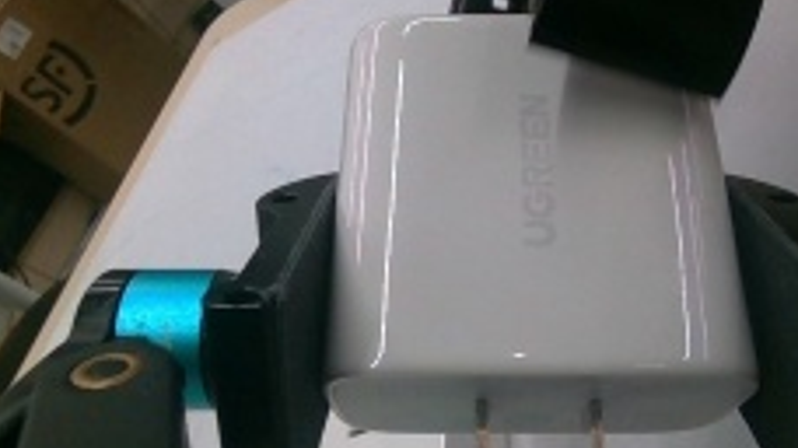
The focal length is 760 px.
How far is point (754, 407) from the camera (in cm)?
9.4
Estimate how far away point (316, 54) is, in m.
0.48
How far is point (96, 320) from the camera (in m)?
0.08
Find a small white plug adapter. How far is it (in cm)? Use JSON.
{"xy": [537, 292], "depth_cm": 8.9}
